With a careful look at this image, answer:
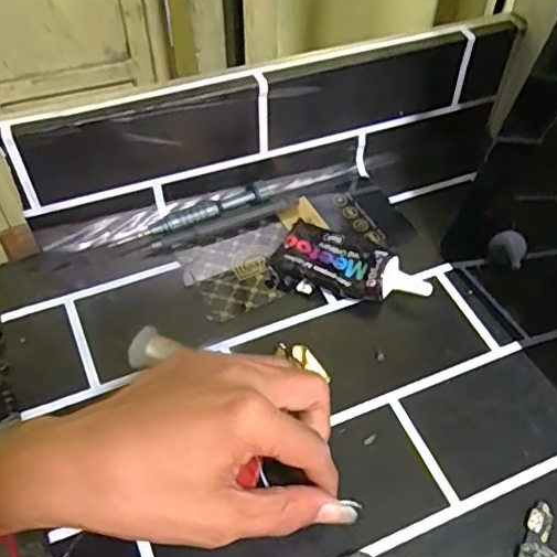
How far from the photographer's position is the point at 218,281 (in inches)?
16.02

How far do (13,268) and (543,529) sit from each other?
0.345m

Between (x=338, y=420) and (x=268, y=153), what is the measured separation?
7.55 inches

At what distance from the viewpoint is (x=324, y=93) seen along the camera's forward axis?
420mm

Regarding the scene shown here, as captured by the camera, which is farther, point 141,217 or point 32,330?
point 141,217

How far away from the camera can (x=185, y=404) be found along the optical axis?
25.6cm

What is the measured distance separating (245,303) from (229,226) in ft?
0.206

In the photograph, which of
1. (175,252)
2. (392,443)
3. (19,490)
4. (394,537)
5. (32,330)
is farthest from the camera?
(175,252)

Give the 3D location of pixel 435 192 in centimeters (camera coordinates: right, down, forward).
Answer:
(11.6, -6.4, 46.6)

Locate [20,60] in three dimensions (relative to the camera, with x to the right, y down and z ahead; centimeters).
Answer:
(-37.1, -31.4, 93.5)

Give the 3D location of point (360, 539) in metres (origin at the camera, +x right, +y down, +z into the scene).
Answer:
(0.040, 0.129, 0.304)

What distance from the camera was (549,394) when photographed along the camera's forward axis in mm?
358

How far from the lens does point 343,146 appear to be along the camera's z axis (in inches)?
18.10

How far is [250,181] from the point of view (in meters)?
0.446

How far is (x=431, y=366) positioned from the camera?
14.50 inches

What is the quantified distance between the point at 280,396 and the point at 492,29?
1.011 feet

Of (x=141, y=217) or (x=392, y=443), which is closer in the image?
(x=392, y=443)

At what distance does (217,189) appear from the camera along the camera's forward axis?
0.442m

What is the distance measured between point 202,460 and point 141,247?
0.672 feet

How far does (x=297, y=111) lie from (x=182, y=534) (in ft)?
0.910

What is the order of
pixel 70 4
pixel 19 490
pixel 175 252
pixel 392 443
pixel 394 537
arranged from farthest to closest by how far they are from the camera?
pixel 70 4, pixel 175 252, pixel 392 443, pixel 394 537, pixel 19 490

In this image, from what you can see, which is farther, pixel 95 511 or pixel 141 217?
pixel 141 217

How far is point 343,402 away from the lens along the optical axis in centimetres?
35.2
